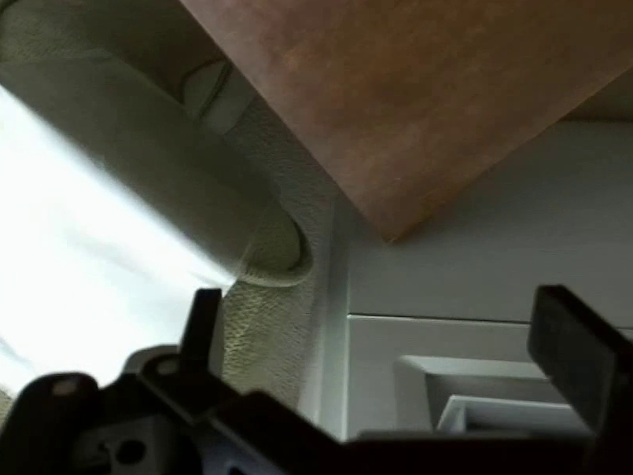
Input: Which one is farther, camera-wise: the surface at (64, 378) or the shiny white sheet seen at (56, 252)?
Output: the shiny white sheet seen at (56, 252)
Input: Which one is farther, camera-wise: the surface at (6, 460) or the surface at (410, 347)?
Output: the surface at (410, 347)
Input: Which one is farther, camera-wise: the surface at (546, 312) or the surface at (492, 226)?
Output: the surface at (492, 226)
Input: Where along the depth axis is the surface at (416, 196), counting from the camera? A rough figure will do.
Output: 37 centimeters
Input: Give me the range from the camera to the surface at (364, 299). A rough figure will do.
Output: 33 centimeters
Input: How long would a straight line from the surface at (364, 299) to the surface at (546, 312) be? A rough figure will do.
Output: 18 centimeters
